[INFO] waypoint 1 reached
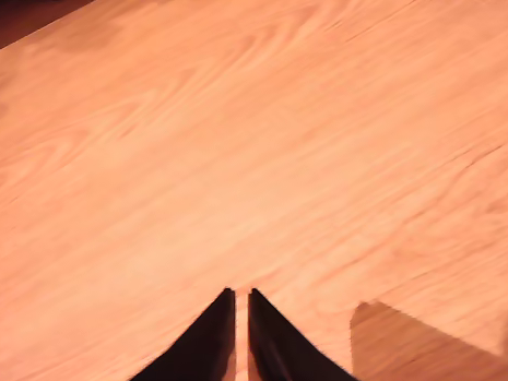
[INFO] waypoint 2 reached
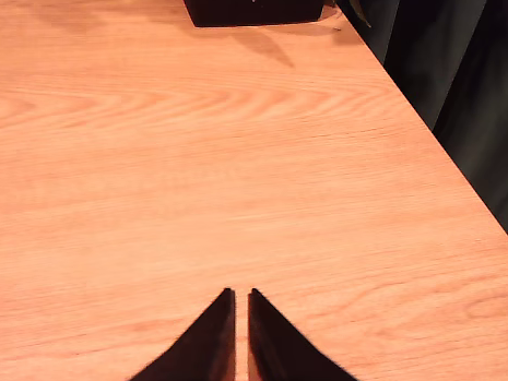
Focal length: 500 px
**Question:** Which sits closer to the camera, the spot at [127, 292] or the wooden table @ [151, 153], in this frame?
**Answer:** spot at [127, 292]

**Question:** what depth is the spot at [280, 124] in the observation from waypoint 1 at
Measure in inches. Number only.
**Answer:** 11.1

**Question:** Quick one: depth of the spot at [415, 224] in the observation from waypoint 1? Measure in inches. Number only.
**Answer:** 8.6

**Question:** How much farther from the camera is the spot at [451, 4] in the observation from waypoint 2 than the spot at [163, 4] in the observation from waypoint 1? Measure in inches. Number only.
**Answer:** 7.3

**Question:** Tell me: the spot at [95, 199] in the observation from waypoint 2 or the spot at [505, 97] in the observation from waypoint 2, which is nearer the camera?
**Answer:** spot at [95, 199] in the observation from waypoint 2

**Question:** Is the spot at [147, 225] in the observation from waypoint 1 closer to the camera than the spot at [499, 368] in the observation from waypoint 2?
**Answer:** No.

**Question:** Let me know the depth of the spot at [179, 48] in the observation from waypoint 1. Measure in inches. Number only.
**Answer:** 14.4

